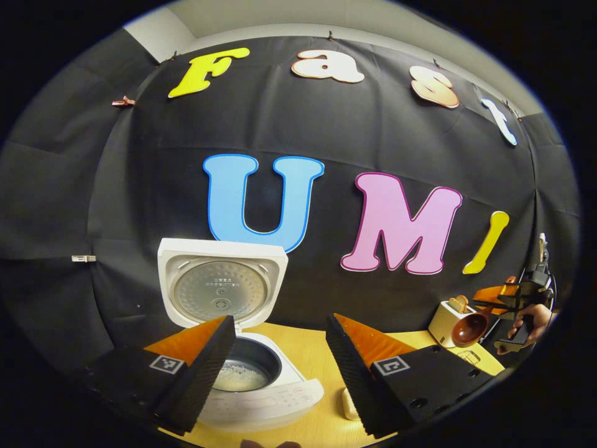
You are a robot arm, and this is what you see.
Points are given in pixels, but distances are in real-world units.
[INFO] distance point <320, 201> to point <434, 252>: 404 millimetres
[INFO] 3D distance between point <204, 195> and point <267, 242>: 246 millimetres
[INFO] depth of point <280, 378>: 267 millimetres
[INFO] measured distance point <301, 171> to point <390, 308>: 592 millimetres
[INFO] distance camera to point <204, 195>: 531 millimetres
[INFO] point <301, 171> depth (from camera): 506 millimetres
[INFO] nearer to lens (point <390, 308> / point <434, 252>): point <434, 252>
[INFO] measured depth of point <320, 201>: 521 millimetres
